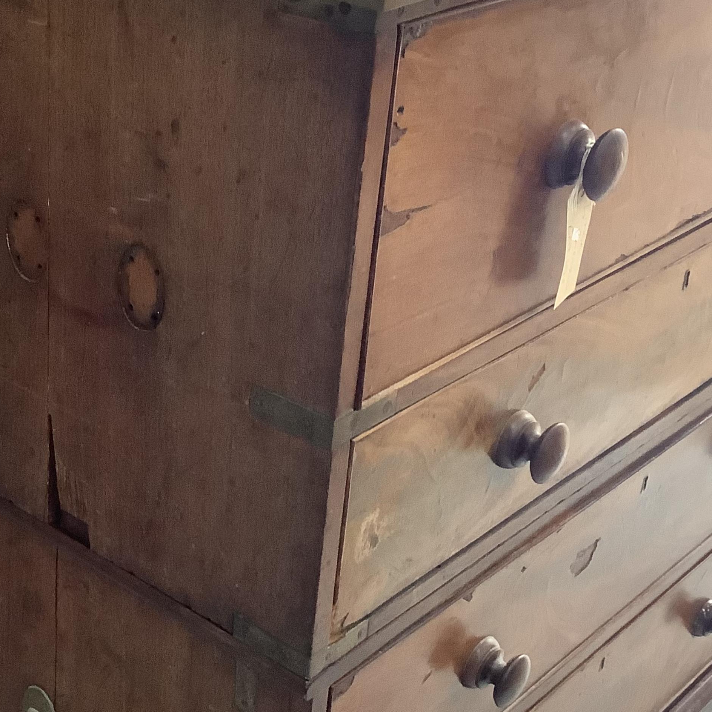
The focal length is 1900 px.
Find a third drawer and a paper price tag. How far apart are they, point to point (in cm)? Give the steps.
Third drawer: pixel (551, 594), depth ≈ 175.0 cm
Paper price tag: pixel (573, 239), depth ≈ 148.2 cm
Gap across the image ≈ 30.8 cm
Depth gap = 175.0 − 148.2 = 26.8 cm
Total distance = √(gap across the image² + depth gap²) = √(30.8² + 26.8²) = 40.8 cm
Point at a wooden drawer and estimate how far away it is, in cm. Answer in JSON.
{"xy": [593, 376], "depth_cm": 163.1}
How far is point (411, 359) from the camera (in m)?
1.41
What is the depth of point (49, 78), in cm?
145.8
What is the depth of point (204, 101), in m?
1.36
